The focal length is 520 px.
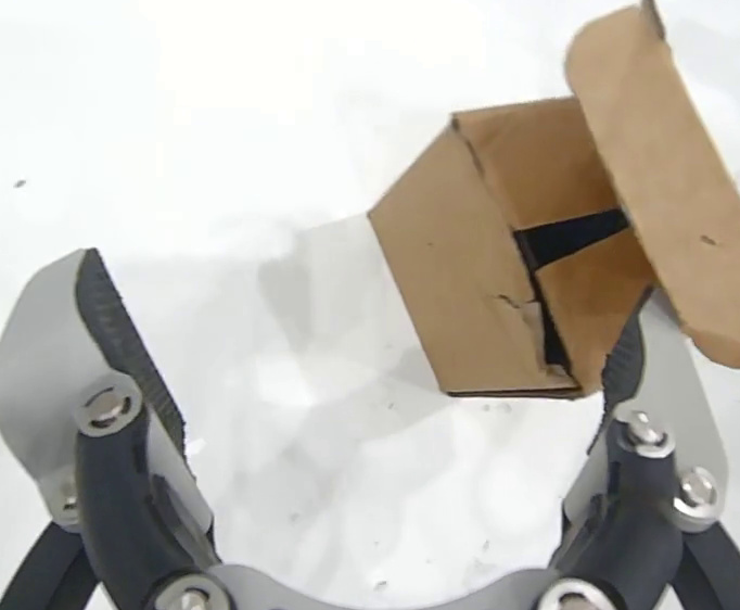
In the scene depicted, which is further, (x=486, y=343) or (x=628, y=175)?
(x=486, y=343)

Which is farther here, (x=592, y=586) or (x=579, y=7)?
(x=579, y=7)

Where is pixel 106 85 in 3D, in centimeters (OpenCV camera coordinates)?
(-9.9, -8.3, 19.0)

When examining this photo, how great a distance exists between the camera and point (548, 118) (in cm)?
14.8

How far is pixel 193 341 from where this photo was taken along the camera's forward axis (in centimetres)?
18.5

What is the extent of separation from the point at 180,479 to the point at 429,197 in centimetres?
11.9

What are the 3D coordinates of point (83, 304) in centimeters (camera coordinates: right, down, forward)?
(-4.9, 0.0, 8.8)

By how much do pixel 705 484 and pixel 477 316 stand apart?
3.80 inches

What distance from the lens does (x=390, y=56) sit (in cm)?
23.1

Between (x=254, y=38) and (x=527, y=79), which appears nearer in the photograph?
(x=254, y=38)

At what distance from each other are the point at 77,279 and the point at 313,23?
17.9 cm

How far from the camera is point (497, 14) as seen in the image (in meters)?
0.255

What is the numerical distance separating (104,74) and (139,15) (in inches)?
1.18

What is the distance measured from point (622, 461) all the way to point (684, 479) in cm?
1.0

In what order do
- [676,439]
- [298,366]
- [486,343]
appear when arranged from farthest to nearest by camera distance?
[298,366] > [486,343] > [676,439]

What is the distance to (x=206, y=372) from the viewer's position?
0.606 ft

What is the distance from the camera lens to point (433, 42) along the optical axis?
239 mm

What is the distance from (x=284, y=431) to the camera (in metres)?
0.190

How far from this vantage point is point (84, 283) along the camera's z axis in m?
0.092

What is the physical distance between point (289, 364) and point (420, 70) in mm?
147

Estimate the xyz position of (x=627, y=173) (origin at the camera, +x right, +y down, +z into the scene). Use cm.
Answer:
(5.7, -2.9, 11.1)

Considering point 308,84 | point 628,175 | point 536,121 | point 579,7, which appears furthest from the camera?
point 579,7

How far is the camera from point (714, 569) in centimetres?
7.7
